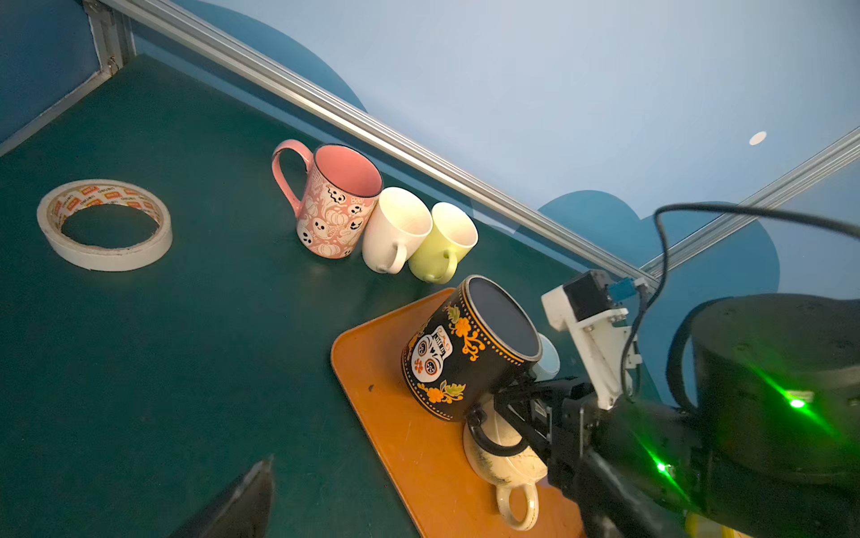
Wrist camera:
- If a portrait-mode effect kept the foreground crisp and blurred the background, which of the speckled cream mug at pixel (515, 471) or the yellow mug at pixel (449, 227) would end up blurrier?
1. the speckled cream mug
2. the yellow mug
- 2.
- Pulled directly away from the camera, would the black mug at pixel (476, 344) lead the way ahead of the yellow mug at pixel (449, 227)?
1. no
2. yes
- 1.
- Printing this photo line by line beginning at the top, would the yellow mug at pixel (449, 227) start printing later than the speckled cream mug at pixel (515, 471)?
1. yes
2. no
- 2.
